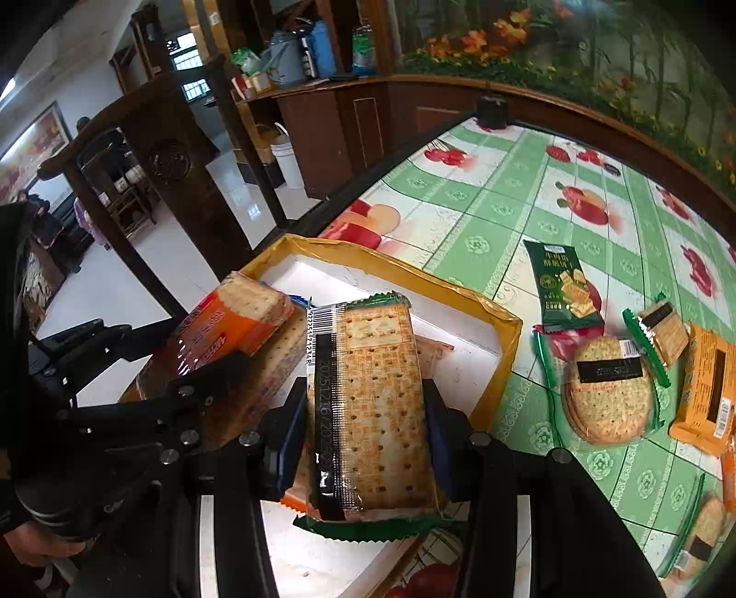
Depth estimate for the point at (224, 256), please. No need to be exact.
Estimated at 559 mm.
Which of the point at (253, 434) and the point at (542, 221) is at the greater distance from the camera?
The point at (542, 221), by depth.
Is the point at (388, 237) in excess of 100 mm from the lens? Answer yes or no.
Yes
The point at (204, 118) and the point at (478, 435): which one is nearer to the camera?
Pretty sure it's the point at (478, 435).
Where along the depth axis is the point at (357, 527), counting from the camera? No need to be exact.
The point at (357, 527) sits about 75 mm away.
